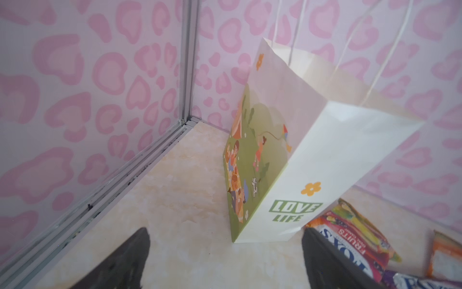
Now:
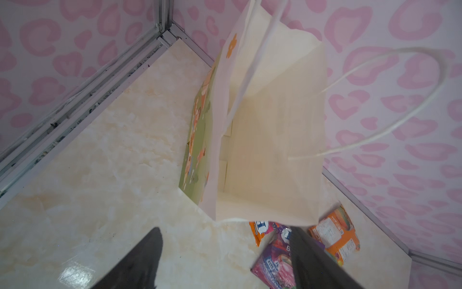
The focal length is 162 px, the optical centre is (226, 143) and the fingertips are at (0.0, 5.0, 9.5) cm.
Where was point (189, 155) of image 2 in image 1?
[237, 197]
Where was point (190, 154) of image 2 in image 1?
[240, 194]
